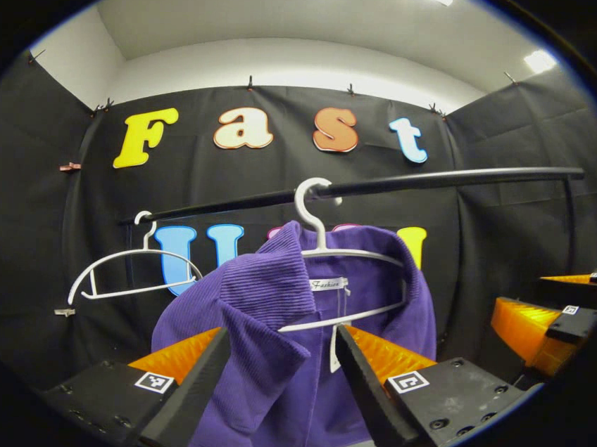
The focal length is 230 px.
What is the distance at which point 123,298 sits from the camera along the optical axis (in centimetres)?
65.4

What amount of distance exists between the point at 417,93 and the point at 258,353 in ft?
6.022

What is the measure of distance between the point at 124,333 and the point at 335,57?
222.9 cm

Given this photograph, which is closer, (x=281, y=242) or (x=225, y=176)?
(x=281, y=242)

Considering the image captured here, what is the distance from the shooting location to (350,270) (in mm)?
288

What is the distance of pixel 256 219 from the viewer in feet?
2.563

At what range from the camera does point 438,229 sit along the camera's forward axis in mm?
862

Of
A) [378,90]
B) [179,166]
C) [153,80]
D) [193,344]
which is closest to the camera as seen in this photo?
[193,344]

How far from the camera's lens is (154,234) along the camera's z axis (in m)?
0.705

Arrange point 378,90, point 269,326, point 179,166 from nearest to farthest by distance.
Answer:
point 269,326 → point 179,166 → point 378,90

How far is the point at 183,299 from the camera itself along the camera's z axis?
20.0 cm

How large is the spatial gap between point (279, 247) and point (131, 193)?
826 millimetres

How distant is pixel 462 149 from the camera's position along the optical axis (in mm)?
886

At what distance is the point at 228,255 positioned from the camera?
74.5 cm

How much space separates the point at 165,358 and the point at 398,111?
134.7cm

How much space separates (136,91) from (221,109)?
2.226 feet

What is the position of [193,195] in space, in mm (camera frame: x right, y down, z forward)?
(-388, -118, 763)

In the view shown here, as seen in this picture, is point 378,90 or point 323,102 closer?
point 323,102

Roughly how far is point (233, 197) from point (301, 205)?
594 mm

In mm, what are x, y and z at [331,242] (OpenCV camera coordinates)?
(43, 28, 284)

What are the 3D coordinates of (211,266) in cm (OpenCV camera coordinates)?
(-30.3, 17.1, 73.5)

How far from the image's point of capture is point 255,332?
0.194 m

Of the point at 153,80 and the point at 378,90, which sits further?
the point at 378,90
